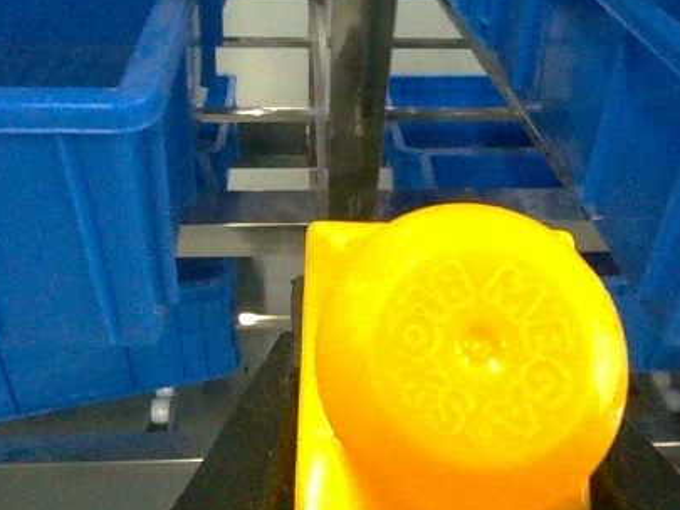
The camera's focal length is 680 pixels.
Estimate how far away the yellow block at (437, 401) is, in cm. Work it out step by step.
Real size ~ 3.2 cm
Edges: (299, 394), (625, 411)
Size in the image = sqrt((625 - 299)**2 + (411 - 394)**2) = 326 px
Distance from the camera = focal length * real size / size in the image = 680 * 3.2 / 326 = 6.7 cm
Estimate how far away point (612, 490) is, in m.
0.065
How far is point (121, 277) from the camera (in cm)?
36.4
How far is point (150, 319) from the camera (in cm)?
38.6
